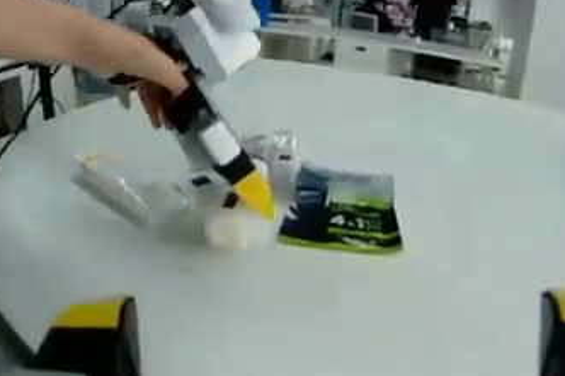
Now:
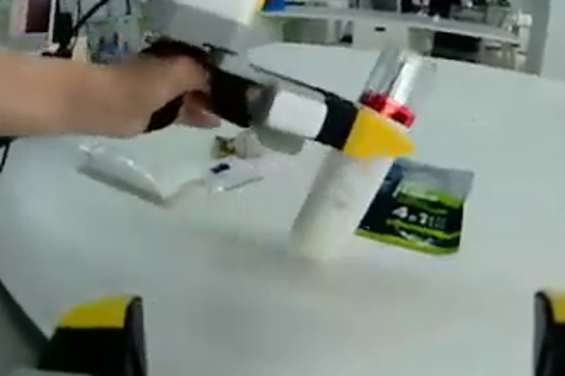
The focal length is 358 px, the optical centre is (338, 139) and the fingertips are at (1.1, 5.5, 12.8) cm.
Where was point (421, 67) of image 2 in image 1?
[400, 87]
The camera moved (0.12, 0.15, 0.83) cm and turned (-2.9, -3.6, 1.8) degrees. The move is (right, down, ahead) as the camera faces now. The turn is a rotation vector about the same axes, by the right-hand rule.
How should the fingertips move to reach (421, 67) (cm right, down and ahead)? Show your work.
In image 1: (400, 87)
Lens distortion: small
With the camera's turn undone = (400, 87) rotated by (2.9, 3.6, -1.8) degrees = (422, 65)
Disparity in y = 65 − 67 = -2 px, too small to triangulate
Estimated depth ≈ 23.9 cm
Right of the camera ≈ 5.7 cm
Down from the camera ≈ -5.0 cm
Offset = (right, down, depth) − fingertips = (5.7, -5.0, 23.9) − (1.1, 5.5, 12.8) = (4.6, -10.5, 11.1) cm
Between the fingers? no
